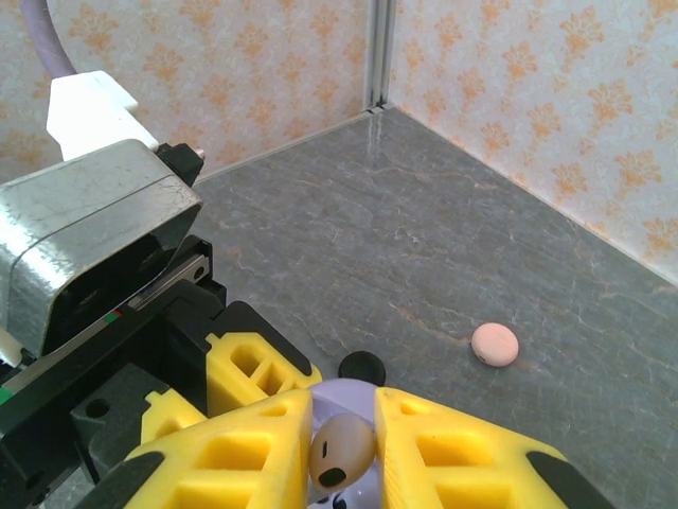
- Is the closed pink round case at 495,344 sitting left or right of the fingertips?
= right
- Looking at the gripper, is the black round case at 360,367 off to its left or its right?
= right
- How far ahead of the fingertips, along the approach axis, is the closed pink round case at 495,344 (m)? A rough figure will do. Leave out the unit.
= 0.29
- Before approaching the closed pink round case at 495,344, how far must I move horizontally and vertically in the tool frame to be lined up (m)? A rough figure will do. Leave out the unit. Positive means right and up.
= 0.16, -0.21
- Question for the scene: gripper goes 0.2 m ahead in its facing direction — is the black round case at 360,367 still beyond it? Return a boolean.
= true
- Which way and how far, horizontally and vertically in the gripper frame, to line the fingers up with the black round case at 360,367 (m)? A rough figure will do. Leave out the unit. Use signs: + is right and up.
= 0.02, -0.22
